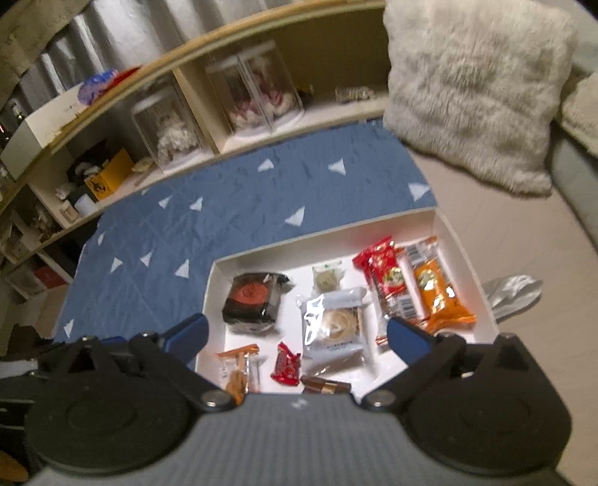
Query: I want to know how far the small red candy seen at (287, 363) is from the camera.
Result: roughly 297 millimetres
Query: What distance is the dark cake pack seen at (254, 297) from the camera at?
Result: roughly 348 millimetres
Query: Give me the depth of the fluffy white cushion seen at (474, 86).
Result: roughly 309 millimetres
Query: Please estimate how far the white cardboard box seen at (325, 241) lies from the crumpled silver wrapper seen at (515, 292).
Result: roughly 270 millimetres
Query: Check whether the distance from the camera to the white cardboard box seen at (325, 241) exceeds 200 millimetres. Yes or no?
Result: yes
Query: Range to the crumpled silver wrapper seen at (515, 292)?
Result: roughly 274 millimetres
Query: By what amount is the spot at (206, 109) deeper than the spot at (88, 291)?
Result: roughly 97 millimetres
